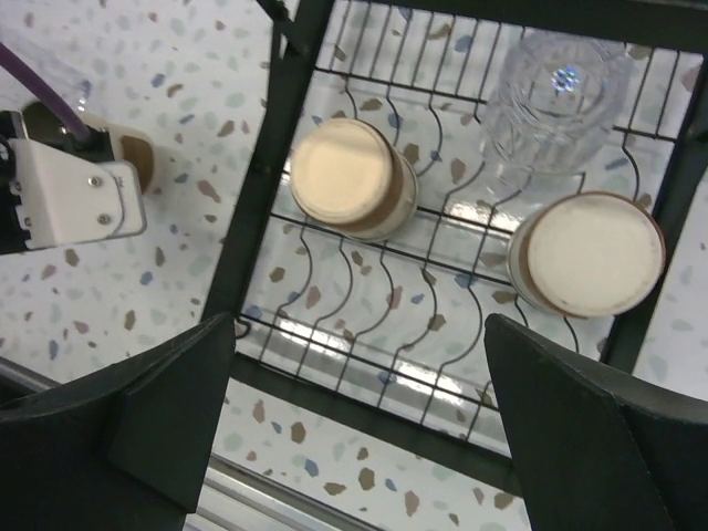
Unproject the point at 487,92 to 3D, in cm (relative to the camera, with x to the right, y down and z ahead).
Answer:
(10.0, -14.4, 34.6)

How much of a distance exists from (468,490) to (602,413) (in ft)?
1.017

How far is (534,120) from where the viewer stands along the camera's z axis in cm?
23.4

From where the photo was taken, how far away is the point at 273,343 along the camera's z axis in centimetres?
38.8

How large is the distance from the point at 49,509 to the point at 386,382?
1.014 feet

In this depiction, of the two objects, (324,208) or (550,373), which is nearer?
(550,373)

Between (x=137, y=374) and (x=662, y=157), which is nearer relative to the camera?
(x=137, y=374)

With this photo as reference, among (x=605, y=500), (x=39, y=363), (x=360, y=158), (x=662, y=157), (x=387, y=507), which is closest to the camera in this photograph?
(x=605, y=500)

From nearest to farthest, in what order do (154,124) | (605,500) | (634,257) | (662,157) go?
1. (605,500)
2. (634,257)
3. (662,157)
4. (154,124)

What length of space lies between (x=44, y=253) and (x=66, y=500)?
490 mm

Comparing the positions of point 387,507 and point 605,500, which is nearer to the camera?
point 605,500

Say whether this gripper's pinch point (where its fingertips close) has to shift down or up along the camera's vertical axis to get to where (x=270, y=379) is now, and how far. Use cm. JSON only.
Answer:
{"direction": "down", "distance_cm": 6.3}

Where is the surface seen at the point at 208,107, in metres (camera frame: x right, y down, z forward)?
(-0.147, -0.156, 0.412)

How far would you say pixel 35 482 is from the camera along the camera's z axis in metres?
0.061

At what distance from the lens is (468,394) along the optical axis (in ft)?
1.134

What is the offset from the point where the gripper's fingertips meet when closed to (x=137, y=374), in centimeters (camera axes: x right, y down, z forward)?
(-4.6, 0.4, -5.8)

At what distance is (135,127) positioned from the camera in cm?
43.2

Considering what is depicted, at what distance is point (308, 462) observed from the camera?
379 mm

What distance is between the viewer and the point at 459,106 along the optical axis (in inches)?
13.88

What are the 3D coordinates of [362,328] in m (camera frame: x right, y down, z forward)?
(0.000, 0.047, 0.369)

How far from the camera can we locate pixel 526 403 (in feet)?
0.366

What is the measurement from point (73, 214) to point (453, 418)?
0.294 m

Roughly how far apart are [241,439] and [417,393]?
6.65 inches

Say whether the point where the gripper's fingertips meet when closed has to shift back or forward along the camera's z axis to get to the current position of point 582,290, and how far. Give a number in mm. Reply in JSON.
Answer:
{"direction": "forward", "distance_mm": 77}

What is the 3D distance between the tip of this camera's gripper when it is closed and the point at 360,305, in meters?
0.221

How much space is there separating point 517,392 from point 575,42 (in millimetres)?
201

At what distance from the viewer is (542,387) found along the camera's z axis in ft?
0.334
